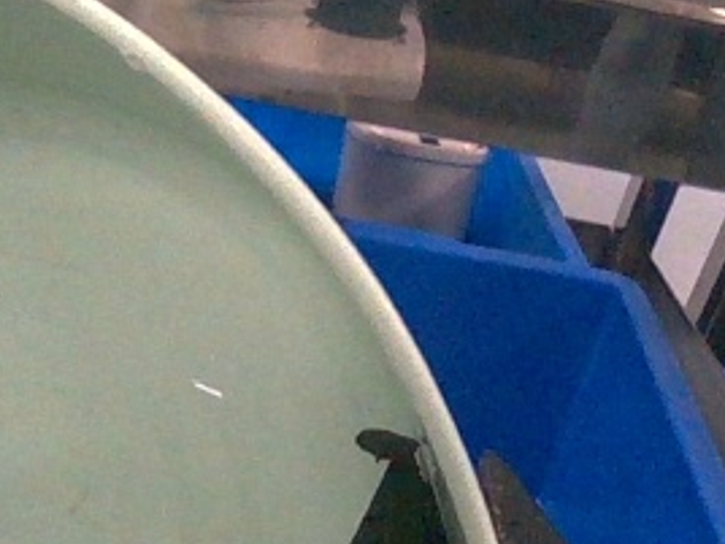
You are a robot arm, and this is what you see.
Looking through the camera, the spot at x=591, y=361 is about 0.686 meters away.
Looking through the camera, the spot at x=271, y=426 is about 0.100 meters away.
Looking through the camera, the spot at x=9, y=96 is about 0.098 meters away.
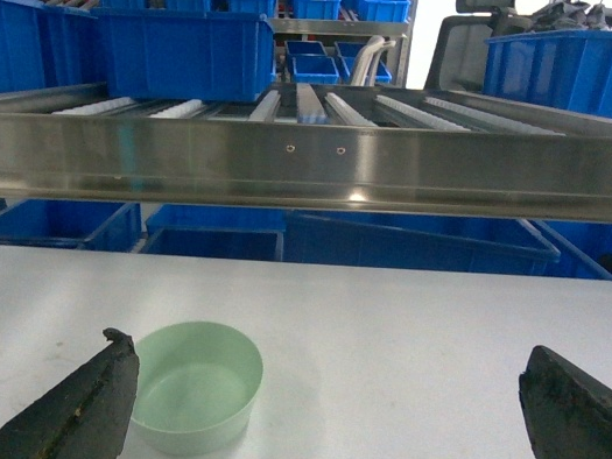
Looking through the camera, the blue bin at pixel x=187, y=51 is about 0.960 meters away.
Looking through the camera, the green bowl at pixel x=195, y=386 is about 0.412 meters away.
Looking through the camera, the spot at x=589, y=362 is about 0.483 meters away.
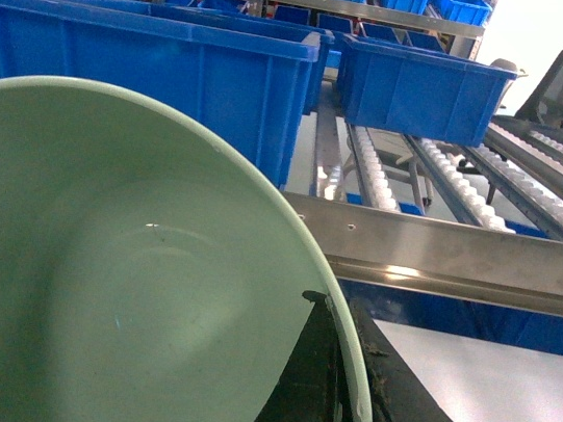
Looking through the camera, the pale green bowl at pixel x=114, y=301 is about 0.123 meters away.
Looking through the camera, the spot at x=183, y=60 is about 0.411 meters away.
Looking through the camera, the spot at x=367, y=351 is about 0.076 meters away.
